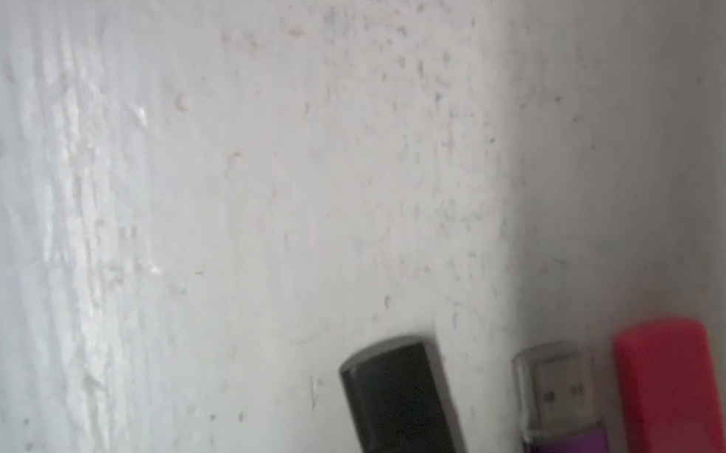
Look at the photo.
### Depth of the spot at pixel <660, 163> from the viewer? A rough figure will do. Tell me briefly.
4 inches or so.

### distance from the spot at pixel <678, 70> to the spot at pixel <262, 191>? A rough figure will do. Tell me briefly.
It's about 4 inches.

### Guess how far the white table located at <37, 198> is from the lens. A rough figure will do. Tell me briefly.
Close to 4 inches.

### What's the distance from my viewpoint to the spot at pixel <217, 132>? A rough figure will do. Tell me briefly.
The camera is 4 inches from the spot at pixel <217, 132>.

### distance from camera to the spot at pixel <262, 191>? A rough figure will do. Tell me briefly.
It's 4 inches away.

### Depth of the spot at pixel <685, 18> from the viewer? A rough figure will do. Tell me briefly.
Somewhere near 4 inches.

